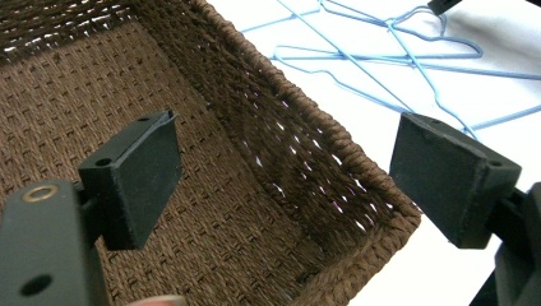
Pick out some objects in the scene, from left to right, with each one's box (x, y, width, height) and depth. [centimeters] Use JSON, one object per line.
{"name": "brown wicker basket", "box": [0, 0, 420, 306], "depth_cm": 23.2}
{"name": "blue wire hanger", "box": [242, 0, 299, 139], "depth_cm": 33.8}

